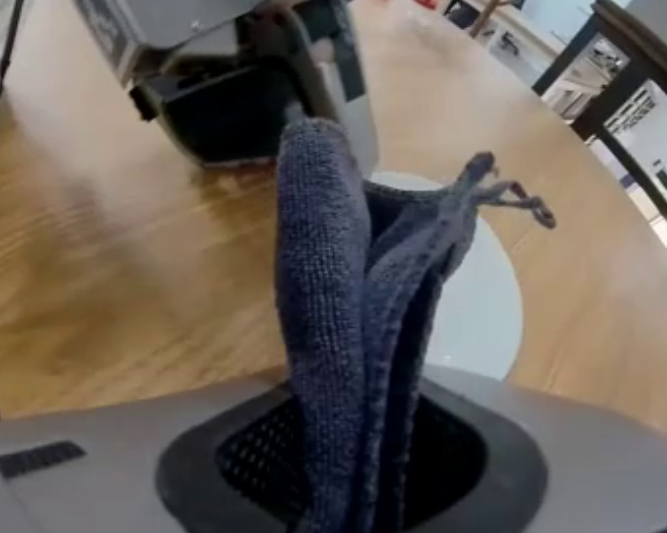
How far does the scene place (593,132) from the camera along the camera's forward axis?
49.5 cm

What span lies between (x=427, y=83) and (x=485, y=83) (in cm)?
15.5

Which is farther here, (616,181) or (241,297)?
(616,181)

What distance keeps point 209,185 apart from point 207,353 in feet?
0.318

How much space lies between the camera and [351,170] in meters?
0.078

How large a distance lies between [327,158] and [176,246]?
113mm

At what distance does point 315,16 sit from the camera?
116mm

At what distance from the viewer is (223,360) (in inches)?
5.37

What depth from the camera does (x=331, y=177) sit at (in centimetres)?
7.5

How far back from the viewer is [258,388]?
86mm

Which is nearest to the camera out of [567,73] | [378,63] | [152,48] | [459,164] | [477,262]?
[152,48]

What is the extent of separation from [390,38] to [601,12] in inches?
21.02

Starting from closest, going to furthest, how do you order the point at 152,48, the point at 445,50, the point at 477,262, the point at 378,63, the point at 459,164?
1. the point at 152,48
2. the point at 477,262
3. the point at 459,164
4. the point at 378,63
5. the point at 445,50

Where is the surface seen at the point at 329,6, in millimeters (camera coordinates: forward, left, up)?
(117, 4, 130)

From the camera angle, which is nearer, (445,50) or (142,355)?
(142,355)

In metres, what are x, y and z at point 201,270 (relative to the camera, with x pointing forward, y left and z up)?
(0.150, 0.068, -0.003)

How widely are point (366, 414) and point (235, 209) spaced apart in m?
0.135

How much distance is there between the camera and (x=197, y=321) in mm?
140

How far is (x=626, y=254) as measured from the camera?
0.296 metres

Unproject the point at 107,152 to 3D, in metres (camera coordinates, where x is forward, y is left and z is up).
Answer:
(0.158, 0.147, 0.067)

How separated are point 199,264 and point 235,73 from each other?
106 mm

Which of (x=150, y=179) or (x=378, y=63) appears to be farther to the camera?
(x=378, y=63)

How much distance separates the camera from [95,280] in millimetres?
130
